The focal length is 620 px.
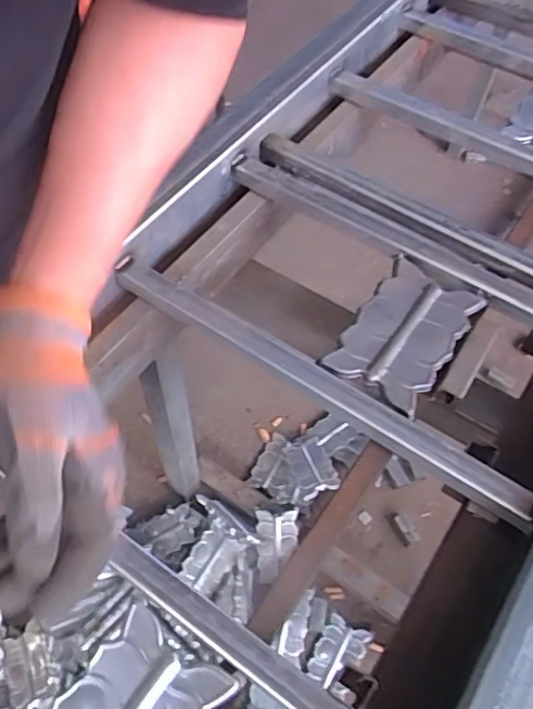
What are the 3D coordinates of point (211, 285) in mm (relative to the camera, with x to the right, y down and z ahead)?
(-55, -67, 600)

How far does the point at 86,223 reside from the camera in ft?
1.164

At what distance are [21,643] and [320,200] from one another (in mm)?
902

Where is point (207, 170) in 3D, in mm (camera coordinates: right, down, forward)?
(-56, -174, 582)

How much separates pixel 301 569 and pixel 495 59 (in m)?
0.692

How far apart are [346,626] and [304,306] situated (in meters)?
0.813

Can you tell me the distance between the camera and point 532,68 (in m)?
0.743

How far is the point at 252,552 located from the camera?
48.43 inches

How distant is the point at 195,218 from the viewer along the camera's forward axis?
583 millimetres

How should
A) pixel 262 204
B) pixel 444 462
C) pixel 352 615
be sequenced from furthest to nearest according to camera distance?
1. pixel 352 615
2. pixel 262 204
3. pixel 444 462

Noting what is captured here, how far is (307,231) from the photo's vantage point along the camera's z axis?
5.632 feet

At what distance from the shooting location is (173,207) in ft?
1.795

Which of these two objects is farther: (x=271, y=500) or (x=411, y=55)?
(x=271, y=500)

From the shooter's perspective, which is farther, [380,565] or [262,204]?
[380,565]

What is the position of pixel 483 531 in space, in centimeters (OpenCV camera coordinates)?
(15.1, 12.4, 44.0)

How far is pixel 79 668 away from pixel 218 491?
40.5cm

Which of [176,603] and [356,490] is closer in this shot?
[176,603]

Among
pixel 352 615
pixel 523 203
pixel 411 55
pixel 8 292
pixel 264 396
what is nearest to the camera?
pixel 8 292

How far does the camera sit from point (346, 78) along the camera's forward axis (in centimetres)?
69.8

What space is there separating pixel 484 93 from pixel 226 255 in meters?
1.543

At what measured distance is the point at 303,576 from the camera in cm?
41.5

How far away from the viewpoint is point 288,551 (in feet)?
3.927

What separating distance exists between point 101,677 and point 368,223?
416 millimetres
